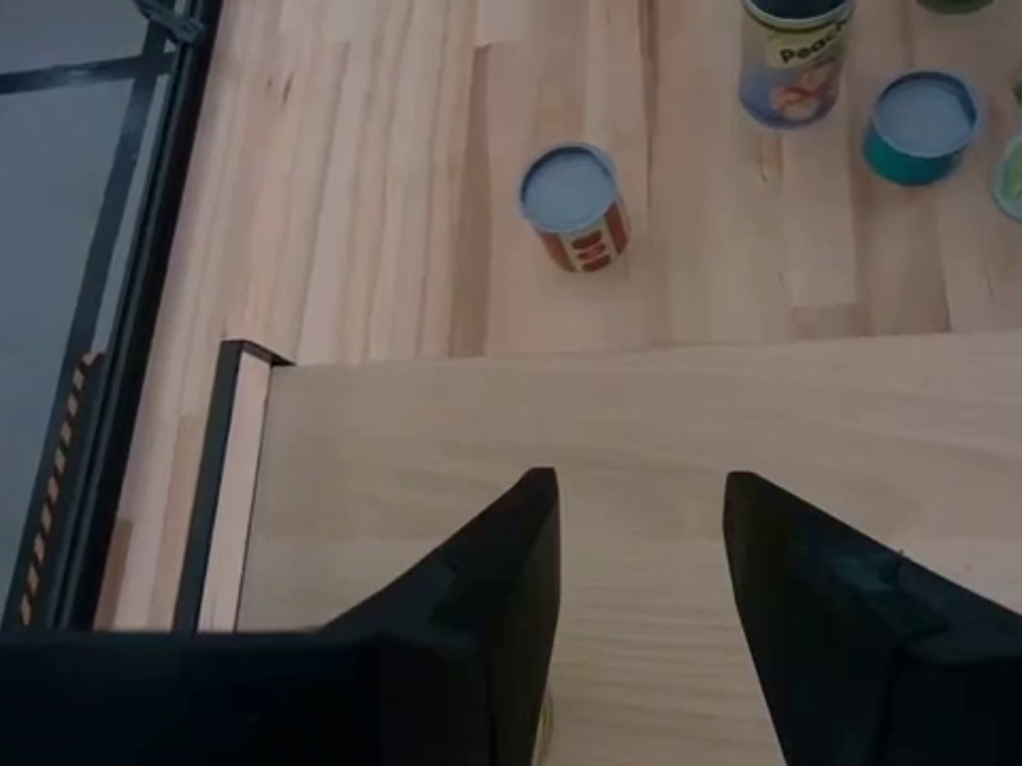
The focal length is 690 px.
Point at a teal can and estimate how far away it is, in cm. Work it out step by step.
Pixel: (925, 113)
Opposite edges: (867, 127), (980, 127)
Apparent span = 980 - 867 = 113 px
True span: about 6.5 cm
Distance from the camera = focal length * true span / apparent span = 690 * 6.5 / 113 = 39.7 cm
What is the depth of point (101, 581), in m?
0.484
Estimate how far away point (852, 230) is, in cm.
44.5
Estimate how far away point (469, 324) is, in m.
0.481
